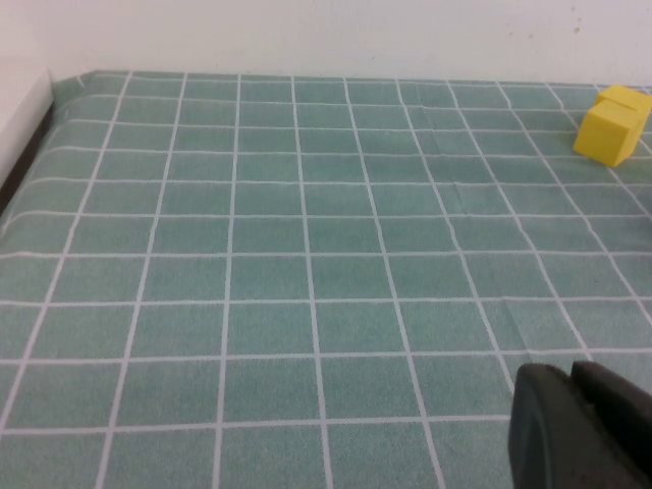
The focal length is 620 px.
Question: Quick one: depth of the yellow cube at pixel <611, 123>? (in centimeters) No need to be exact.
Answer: 48 centimetres

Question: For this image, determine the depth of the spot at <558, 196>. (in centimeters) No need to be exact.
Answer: 46 centimetres

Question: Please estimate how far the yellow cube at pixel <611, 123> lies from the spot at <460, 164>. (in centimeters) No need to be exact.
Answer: 12 centimetres

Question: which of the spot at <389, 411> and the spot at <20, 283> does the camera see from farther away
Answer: The spot at <20, 283>

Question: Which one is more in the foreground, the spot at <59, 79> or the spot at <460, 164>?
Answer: The spot at <460, 164>

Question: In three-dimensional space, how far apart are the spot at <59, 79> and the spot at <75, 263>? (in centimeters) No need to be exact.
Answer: 29 centimetres

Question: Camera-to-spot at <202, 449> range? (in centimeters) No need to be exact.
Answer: 28 centimetres

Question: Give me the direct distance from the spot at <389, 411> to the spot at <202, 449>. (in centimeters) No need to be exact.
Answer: 9 centimetres

